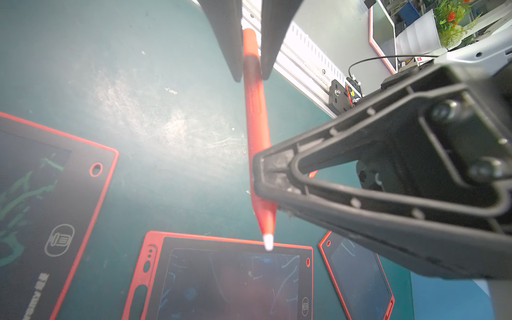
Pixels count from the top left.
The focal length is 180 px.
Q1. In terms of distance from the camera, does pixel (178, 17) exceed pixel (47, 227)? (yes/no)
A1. Yes

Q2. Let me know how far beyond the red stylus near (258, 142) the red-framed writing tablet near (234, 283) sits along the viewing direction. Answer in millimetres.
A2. 121

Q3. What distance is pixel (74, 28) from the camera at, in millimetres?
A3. 160

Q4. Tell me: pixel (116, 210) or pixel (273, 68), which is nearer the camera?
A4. pixel (116, 210)

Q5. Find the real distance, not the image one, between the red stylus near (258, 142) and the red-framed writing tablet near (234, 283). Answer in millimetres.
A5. 178

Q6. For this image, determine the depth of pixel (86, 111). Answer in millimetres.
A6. 154

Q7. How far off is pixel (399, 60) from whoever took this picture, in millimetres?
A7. 717

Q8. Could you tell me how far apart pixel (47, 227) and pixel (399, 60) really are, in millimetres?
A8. 1034

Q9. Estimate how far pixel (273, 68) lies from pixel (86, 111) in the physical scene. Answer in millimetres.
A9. 251

